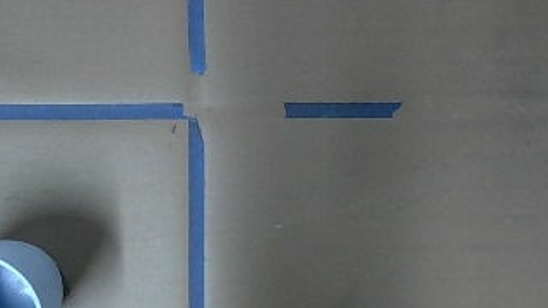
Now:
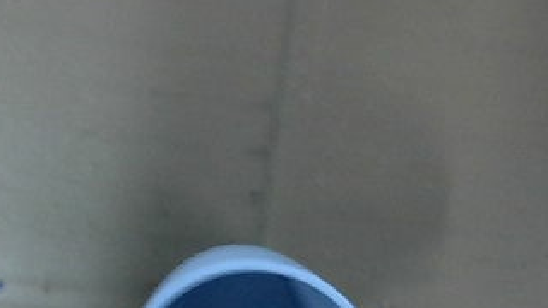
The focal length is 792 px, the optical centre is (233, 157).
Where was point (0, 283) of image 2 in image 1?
[398, 104]
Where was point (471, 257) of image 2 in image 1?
out of view
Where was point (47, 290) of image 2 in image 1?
[429, 104]
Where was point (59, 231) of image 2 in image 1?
[433, 64]
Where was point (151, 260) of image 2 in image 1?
[496, 76]
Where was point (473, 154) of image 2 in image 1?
out of view
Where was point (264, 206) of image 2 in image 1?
out of view
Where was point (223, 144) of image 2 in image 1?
out of view
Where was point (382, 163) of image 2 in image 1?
out of view
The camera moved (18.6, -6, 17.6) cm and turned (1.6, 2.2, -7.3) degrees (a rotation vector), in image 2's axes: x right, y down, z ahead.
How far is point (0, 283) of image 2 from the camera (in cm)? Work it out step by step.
In image 1: (398, 104)
Lens distortion: small
Corrected for the turn = (398, 104) rotated by (-1.6, -2.2, 7.3) degrees = (370, 146)
Parallax in x = 370 - 0 = 370 px
Pixels from centre = 370 - 233 = 137 px
Depth = (focal length · move right - pixels from centre · move ahead) / parallax = (792 · 18.6 - 137 · 17.6) / 370 = (14731.2 - 2411.2) / 370 = 12320 / 370 = 33.3 cm
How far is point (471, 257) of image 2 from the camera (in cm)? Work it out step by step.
In image 1: out of view, so can't triangulate
Depth ≈ 33.5 cm
